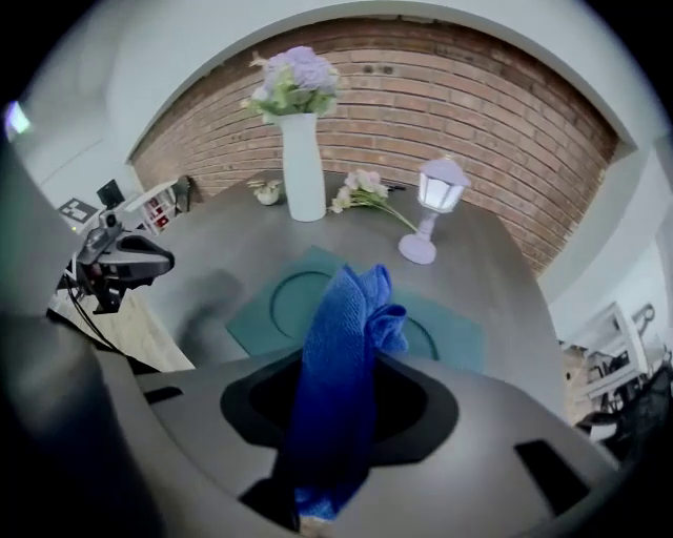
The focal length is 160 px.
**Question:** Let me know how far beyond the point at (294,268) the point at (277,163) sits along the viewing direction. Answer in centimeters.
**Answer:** about 54.5 centimetres

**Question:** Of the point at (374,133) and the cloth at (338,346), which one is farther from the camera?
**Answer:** the point at (374,133)

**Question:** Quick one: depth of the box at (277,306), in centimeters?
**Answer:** about 15.6 centimetres

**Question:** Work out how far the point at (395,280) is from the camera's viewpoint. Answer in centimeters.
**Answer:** about 26.8 centimetres

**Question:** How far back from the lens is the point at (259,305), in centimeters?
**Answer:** about 15.5 centimetres

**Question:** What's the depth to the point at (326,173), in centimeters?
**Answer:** about 66.6 centimetres

